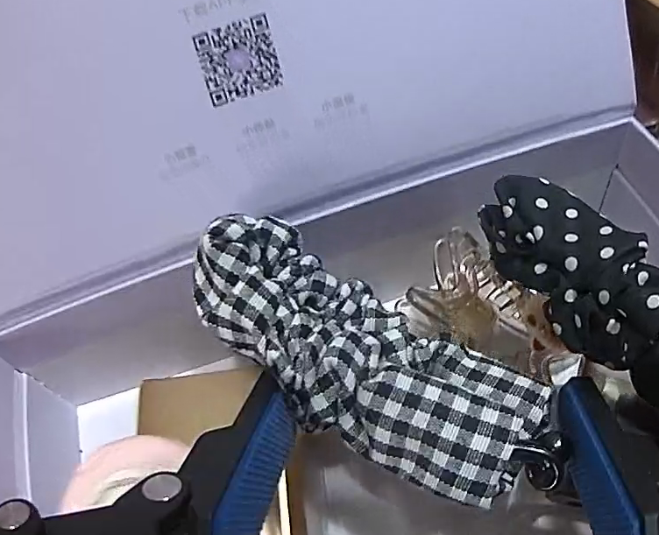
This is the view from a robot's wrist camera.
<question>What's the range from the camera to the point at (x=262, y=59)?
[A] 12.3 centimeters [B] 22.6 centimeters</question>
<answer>[A]</answer>
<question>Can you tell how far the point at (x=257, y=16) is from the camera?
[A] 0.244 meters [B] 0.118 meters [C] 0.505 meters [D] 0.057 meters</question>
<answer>[B]</answer>
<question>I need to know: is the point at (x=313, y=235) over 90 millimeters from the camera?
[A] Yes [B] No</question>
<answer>[A]</answer>
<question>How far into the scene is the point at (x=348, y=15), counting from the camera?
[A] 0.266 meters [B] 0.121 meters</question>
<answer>[B]</answer>
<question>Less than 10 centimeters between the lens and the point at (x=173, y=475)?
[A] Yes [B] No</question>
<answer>[A]</answer>
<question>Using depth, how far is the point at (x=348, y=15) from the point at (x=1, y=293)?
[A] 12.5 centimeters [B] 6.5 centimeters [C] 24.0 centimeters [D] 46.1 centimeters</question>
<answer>[A]</answer>
